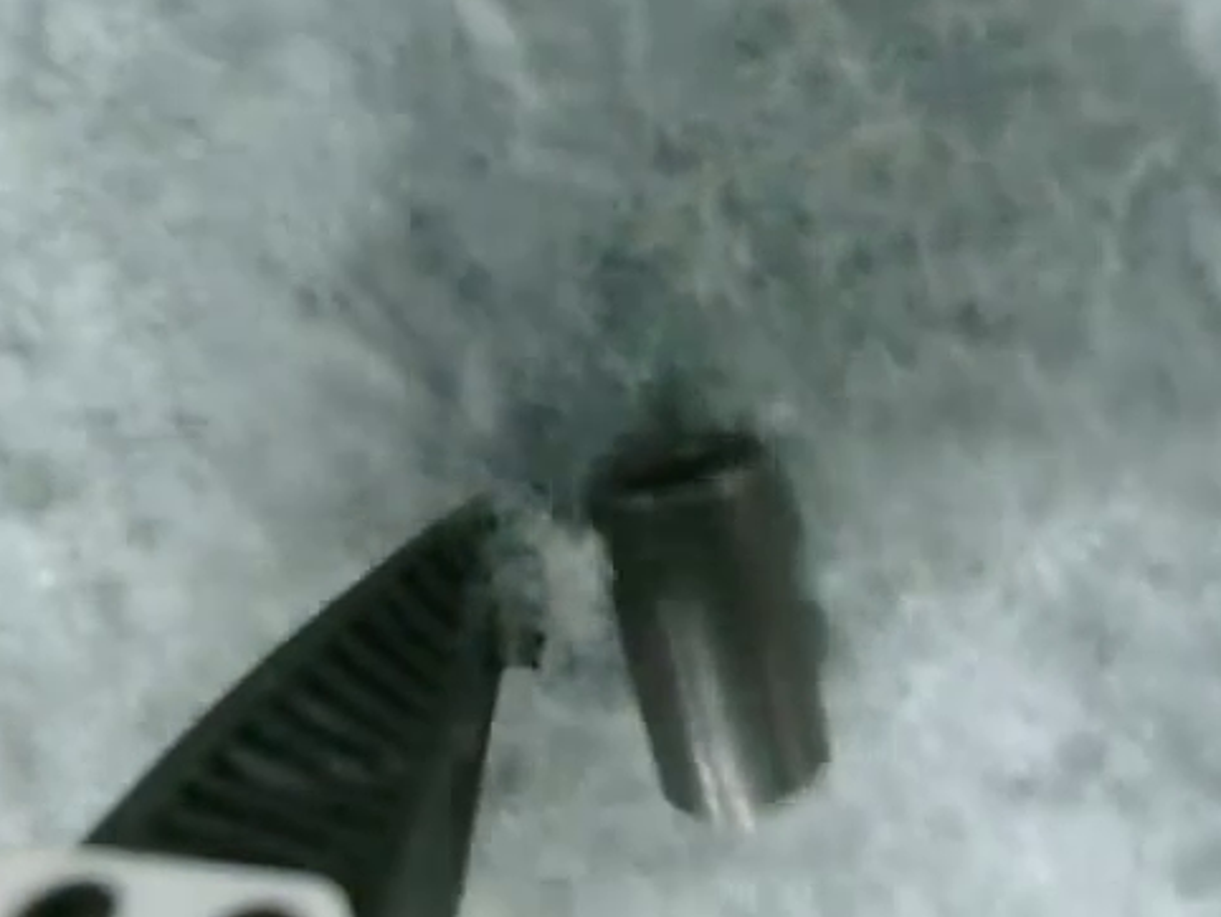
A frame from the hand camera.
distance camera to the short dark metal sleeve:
5 inches.
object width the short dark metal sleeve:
1 inch.
